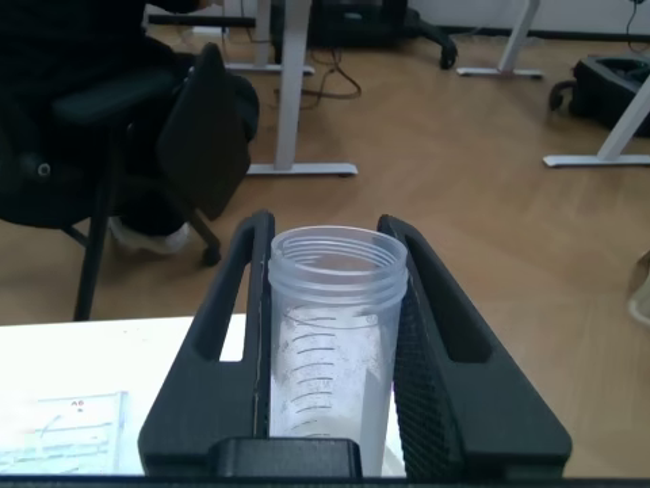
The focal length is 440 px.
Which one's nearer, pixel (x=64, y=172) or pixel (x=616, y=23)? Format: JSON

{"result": "pixel (x=64, y=172)"}

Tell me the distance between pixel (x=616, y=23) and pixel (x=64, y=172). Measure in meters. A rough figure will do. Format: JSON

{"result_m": 3.9}

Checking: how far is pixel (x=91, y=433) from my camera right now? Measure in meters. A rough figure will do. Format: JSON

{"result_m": 0.2}

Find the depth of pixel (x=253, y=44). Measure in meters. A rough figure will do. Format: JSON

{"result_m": 2.6}

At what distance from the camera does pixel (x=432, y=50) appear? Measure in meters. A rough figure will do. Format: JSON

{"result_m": 2.8}

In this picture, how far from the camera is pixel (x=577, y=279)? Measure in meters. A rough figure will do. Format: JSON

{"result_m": 1.5}

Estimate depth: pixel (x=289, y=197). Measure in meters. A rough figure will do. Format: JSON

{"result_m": 1.6}

